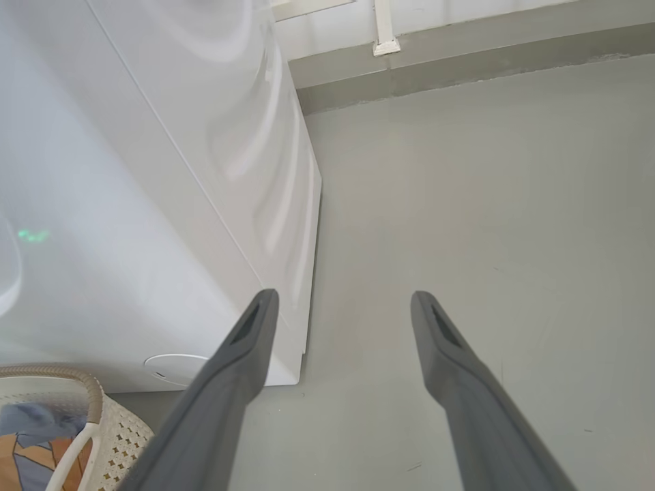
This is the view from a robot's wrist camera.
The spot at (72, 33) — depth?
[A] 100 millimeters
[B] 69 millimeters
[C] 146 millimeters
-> C
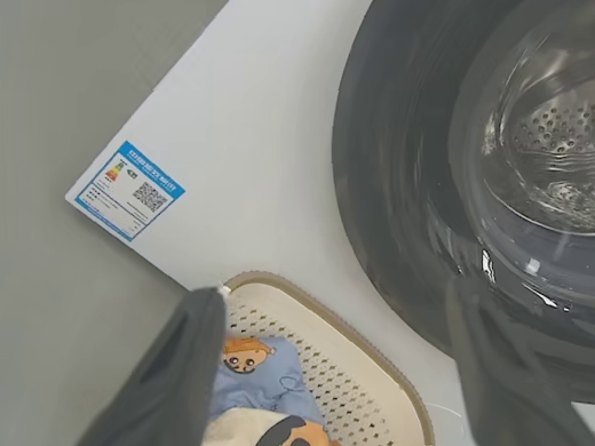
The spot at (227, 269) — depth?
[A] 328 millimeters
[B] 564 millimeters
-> B
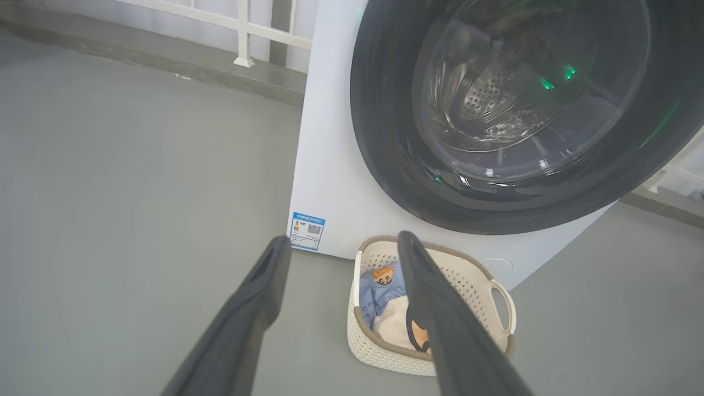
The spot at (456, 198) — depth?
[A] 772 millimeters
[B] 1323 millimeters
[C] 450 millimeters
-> C
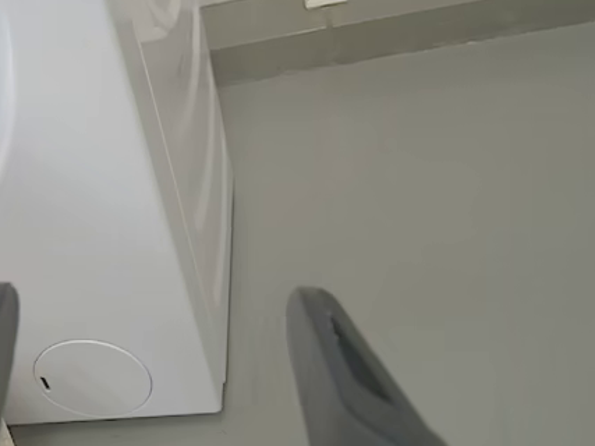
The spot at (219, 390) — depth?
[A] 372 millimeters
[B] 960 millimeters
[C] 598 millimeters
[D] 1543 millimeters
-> C
